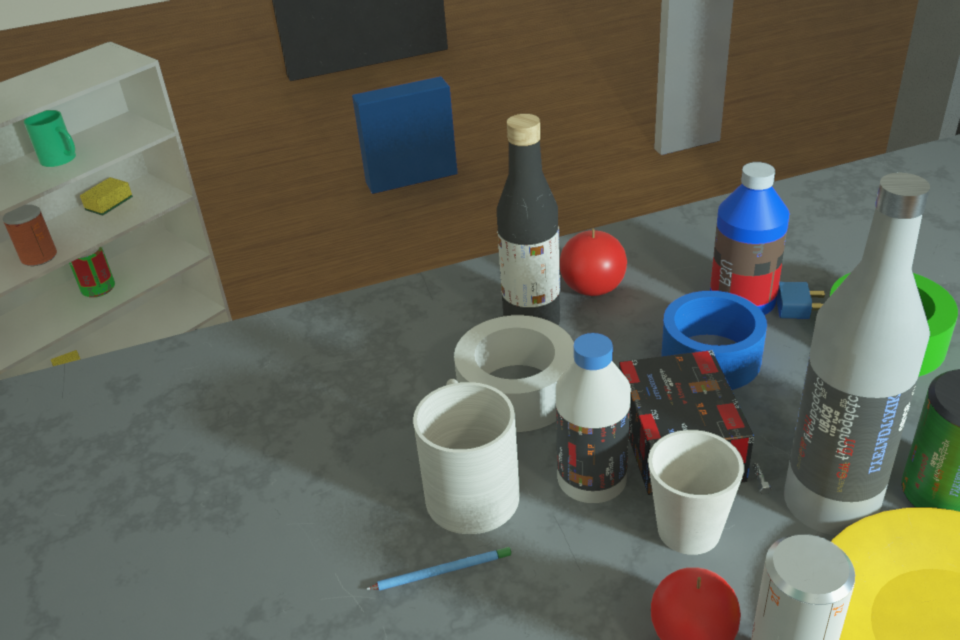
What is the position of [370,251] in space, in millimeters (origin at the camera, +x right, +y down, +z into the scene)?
(-326, -204, 2855)

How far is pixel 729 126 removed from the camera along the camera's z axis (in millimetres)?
3326

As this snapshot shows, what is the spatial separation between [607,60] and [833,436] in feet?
10.921

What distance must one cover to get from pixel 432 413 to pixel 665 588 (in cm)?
23.8

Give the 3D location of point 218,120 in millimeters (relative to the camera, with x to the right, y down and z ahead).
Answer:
(-992, -757, 3639)

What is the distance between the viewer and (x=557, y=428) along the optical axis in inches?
31.24

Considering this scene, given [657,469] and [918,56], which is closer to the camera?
[657,469]

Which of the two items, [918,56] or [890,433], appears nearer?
[890,433]

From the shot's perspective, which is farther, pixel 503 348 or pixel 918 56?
pixel 918 56

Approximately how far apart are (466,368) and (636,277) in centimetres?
27.3

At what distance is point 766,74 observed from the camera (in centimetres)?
363.6

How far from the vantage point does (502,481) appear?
77.5 cm

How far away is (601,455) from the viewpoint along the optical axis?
780 millimetres

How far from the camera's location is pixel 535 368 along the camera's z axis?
95.7 centimetres

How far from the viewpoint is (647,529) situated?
0.789 m

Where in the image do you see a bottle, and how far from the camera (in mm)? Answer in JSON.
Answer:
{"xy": [751, 239], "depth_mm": 939}

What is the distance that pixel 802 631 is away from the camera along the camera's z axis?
0.591m

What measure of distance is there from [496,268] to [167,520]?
1.504 feet
